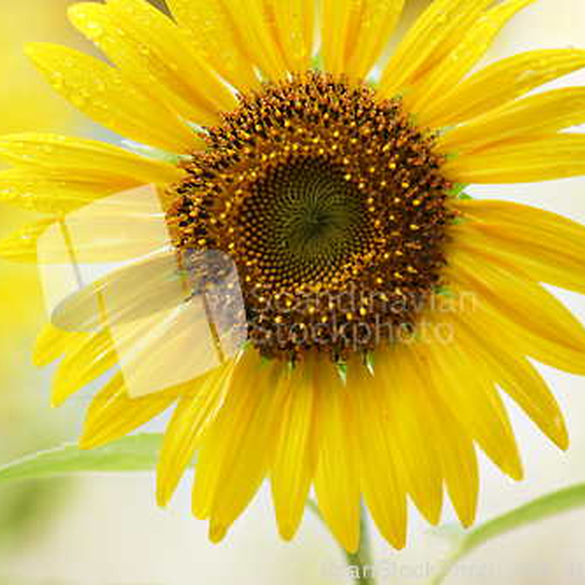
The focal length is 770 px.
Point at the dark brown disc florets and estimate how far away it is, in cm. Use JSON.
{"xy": [320, 215], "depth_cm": 20.9}
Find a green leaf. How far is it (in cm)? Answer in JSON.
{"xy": [76, 462], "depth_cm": 21.7}
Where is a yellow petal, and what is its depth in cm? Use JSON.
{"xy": [543, 158], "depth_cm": 18.6}
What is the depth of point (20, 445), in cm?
23.9
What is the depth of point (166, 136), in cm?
21.0
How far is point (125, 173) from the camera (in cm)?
20.9
